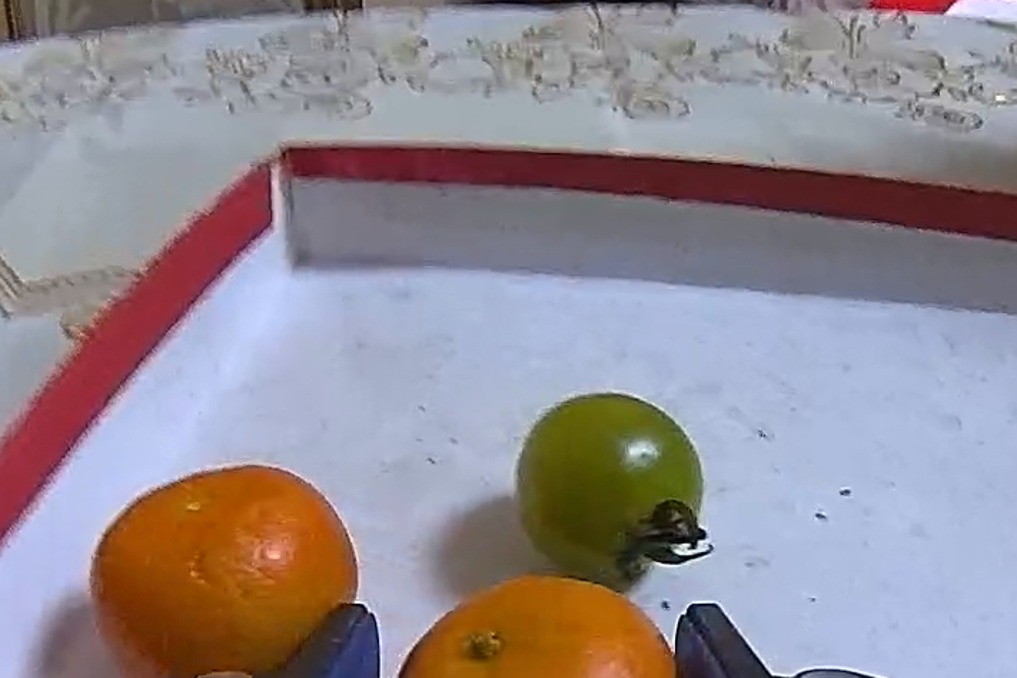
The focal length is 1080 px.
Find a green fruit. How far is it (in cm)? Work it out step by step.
Location: (605, 477)
Opposite edges: (516, 499), (701, 481)
Span in pixels = √((701 - 516)² + (499 - 481)²) = 186 px
Physical span ≈ 3.3 cm
Distance = focal length · physical span / span in pixels = 1080 · 3.3 / 186 = 19.2 cm
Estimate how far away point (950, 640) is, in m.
0.185
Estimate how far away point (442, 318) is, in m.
0.273
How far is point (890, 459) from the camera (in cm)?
22.7
